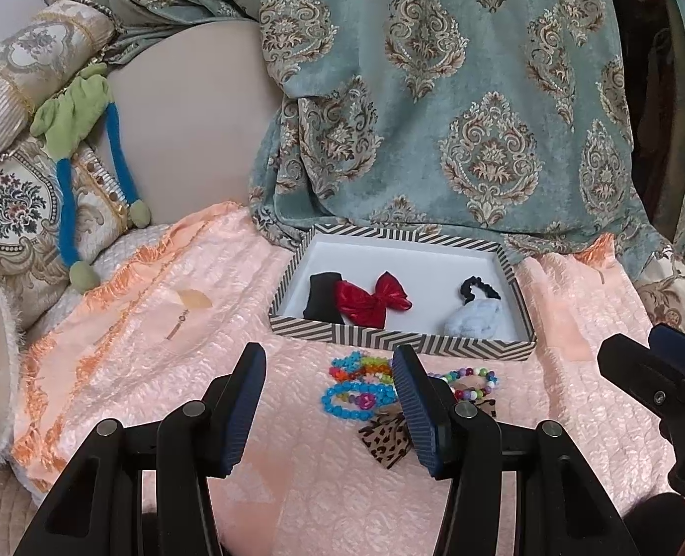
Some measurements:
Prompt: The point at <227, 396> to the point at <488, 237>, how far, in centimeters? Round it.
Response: Roughly 57 cm.

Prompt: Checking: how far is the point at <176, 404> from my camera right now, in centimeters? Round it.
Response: Estimated at 26 cm.

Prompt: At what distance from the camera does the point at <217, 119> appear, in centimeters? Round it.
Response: The camera is 58 cm from the point at <217, 119>.

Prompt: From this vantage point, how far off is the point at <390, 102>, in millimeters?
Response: It's roughly 478 mm from the lens.

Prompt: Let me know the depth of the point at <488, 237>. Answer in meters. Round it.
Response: About 0.54 m from the camera.

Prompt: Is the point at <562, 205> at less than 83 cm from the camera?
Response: yes

